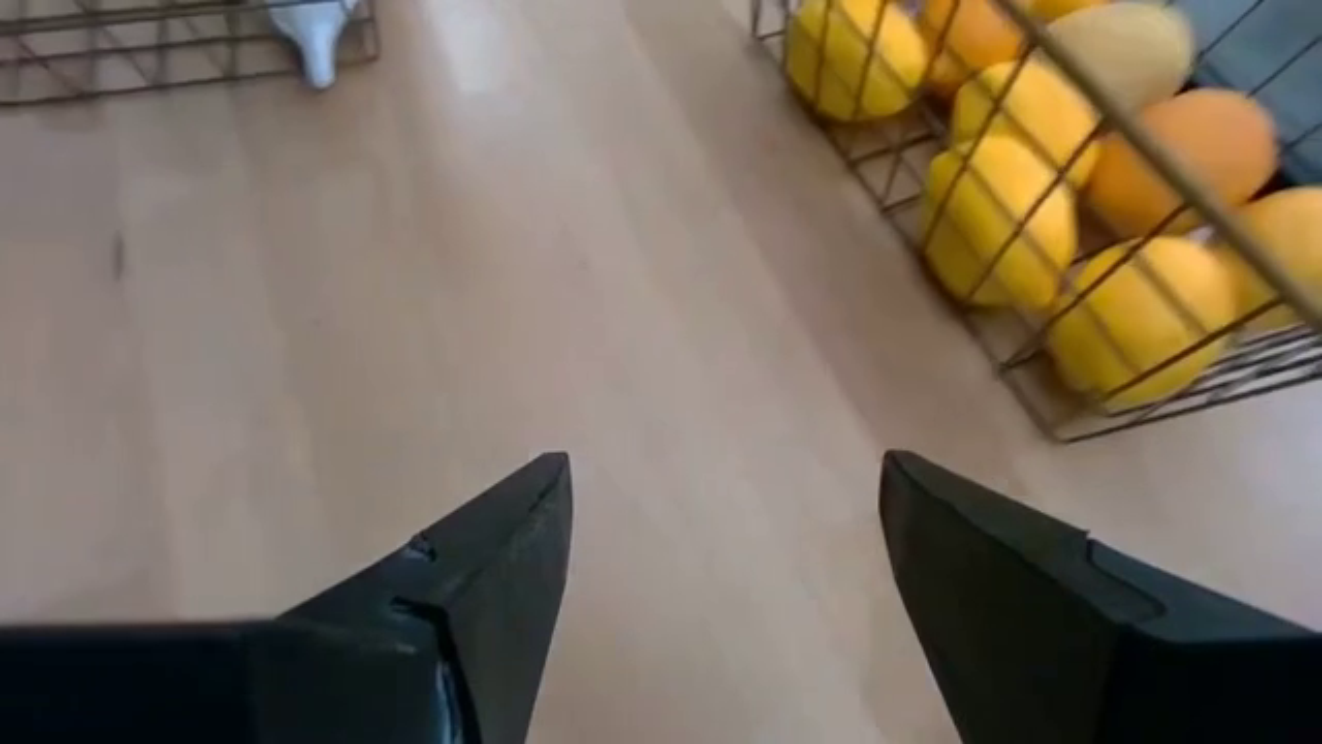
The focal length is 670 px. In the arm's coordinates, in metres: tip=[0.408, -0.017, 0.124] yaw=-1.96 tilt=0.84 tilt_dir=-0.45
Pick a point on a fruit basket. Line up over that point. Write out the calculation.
Fruit basket: at (85, 48)
Spot straight below the gripper: (666, 608)
Error right in the image ≈ -0.266 m
Error up in the image ≈ 0.235 m
Image right, in the arm's axes = (cos(yaw), sin(yaw)) = (cos(-1.96), sin(-1.96)) = (-0.379, -0.925)
Image up, in the arm's axes = (-sin(yaw), cos(yaw)) = (0.925, -0.379)
Move = error right × image right + error up × image up = -0.266 × (-0.379, -0.925) + 0.235 × (0.925, -0.379) = (0.318, 0.157) m
Goal = tip + move = (0.408, -0.017) + (0.318, 0.157) = (0.726, 0.140) m
Distance to move = √(0.318² + 0.157²) = 0.355 m
Already lined up (within 0.02 m)? 0.355 ≥ 0.02, so no
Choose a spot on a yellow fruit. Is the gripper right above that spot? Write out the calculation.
Yellow fruit: at (988, 203)
Spot straight below the gripper: (666, 608)
Error right in the image ≈ 0.120 m
Error up in the image ≈ 0.141 m
Image right, in the arm's axes = (cos(yaw), sin(yaw)) = (cos(-1.96), sin(-1.96)) = (-0.379, -0.925)
Image up, in the arm's axes = (-sin(yaw), cos(yaw)) = (0.925, -0.379)
Move = error right × image right + error up × image up = 0.120 × (-0.379, -0.925) + 0.141 × (0.925, -0.379) = (0.085, -0.164) m
Goal = tip + move = (0.408, -0.017) + (0.085, -0.164) = (0.493, -0.181) m
Distance to move = √(0.085² + (-0.164)²) = 0.185 m
Lined up (within 0.02 m)? 0.185 ≥ 0.02, so no
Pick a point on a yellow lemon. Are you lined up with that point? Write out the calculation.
Yellow lemon: at (1104, 358)
Spot straight below the gripper: (666, 608)
Error right in the image ≈ 0.161 m
Error up in the image ≈ 0.084 m
Image right, in the arm's axes = (cos(yaw), sin(yaw)) = (cos(-1.96), sin(-1.96)) = (-0.379, -0.925)
Image up, in the arm's axes = (-sin(yaw), cos(yaw)) = (0.925, -0.379)
Move = error right × image right + error up × image up = 0.161 × (-0.379, -0.925) + 0.084 × (0.925, -0.379) = (0.017, -0.181) m
Goal = tip + move = (0.408, -0.017) + (0.017, -0.181) = (0.425, -0.198) m
Distance to move = √(0.017² + (-0.181)²) = 0.182 m
Lined up (within 0.02 m)? 0.182 ≥ 0.02, so no
